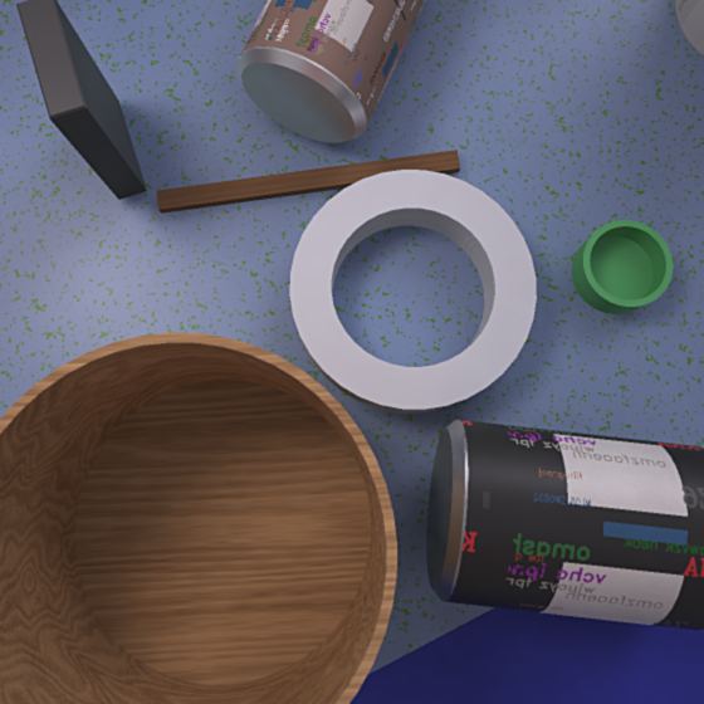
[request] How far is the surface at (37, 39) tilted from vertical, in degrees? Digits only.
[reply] 90
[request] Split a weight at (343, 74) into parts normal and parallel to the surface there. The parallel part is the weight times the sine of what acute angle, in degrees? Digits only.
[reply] 37
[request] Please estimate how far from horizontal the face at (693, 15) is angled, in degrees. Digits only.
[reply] 84
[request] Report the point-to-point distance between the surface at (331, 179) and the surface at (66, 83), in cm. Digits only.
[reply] 12.8
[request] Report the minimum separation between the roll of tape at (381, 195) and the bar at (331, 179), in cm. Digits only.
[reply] 0.5
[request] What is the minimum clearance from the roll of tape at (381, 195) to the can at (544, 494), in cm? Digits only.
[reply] 0.9
